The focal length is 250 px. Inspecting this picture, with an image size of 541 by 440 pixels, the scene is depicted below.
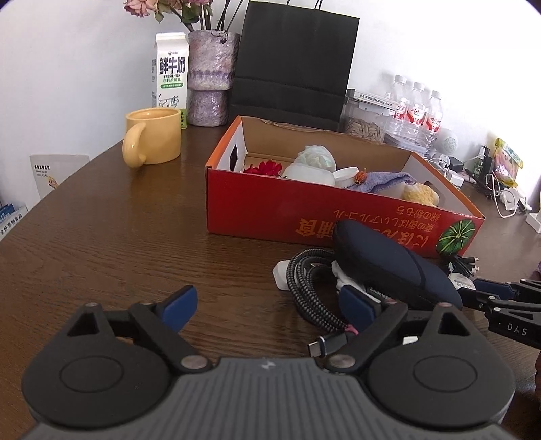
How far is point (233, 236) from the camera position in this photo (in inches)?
9.71

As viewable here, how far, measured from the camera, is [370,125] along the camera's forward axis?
526 millimetres

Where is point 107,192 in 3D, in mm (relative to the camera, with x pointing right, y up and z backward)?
(-215, 45, -284)

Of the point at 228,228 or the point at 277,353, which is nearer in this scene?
the point at 277,353

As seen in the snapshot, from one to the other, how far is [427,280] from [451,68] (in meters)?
0.728

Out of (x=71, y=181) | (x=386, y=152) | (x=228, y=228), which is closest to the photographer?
(x=228, y=228)

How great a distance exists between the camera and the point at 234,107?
0.533 metres

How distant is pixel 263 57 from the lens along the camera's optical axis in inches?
18.22

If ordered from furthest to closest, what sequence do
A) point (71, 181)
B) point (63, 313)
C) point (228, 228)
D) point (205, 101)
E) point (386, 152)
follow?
point (205, 101) > point (386, 152) > point (71, 181) > point (228, 228) > point (63, 313)

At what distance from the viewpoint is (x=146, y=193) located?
0.958ft

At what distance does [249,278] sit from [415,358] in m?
0.163

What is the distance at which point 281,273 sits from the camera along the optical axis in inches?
7.98

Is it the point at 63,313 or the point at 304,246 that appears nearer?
the point at 63,313

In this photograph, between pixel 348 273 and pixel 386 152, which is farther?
pixel 386 152

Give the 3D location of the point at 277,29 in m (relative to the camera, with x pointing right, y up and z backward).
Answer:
(0.019, 0.425, -0.426)

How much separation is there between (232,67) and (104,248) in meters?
0.483

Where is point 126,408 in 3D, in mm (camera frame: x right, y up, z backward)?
(-31, -39, -37)

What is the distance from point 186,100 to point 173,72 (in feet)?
0.237

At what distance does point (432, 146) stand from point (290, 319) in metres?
0.700

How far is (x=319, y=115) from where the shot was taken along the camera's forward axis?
52.6 centimetres

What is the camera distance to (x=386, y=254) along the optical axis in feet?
0.568

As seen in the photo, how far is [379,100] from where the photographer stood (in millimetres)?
434

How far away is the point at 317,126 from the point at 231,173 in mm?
408
